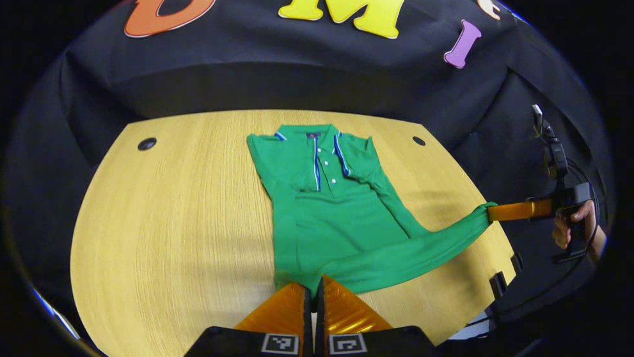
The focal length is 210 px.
**What's the camera depth reading for the spot at pixel (407, 84)?**
57.6 centimetres

**What's the camera depth reading for the spot at pixel (248, 218)?**
32.0 centimetres

**What's the camera depth reading for the spot at pixel (391, 84)?**
56.9 centimetres

**What's the camera depth reading for the spot at pixel (282, 257)?**
27.3 centimetres

**What's the camera depth reading for the spot at pixel (451, 138)?**
81.6 centimetres

**What's the camera depth reading for the spot at pixel (270, 63)?**
43.7 centimetres

**From the camera, how far is the spot at pixel (404, 137)?**
62.0 centimetres

**Could you tell me how far apart the spot at pixel (248, 218) and the spot at pixel (270, 63) really are?**
42.9 centimetres

